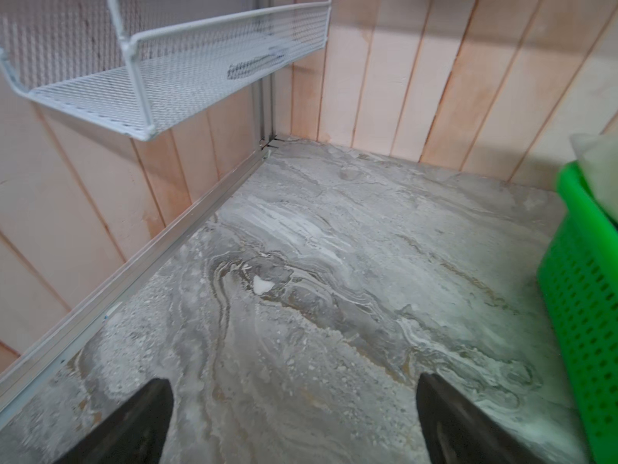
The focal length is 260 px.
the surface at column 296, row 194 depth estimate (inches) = 14
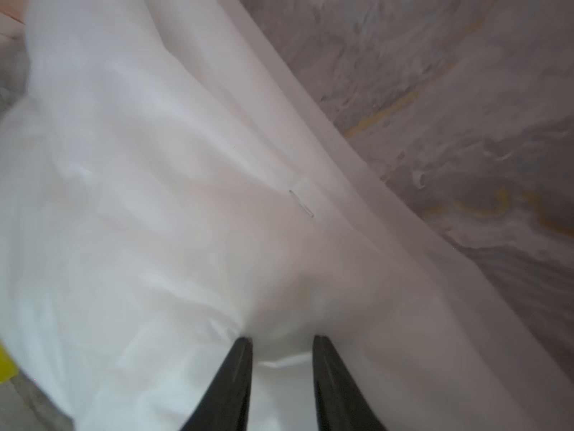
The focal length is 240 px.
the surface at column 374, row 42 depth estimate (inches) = 4
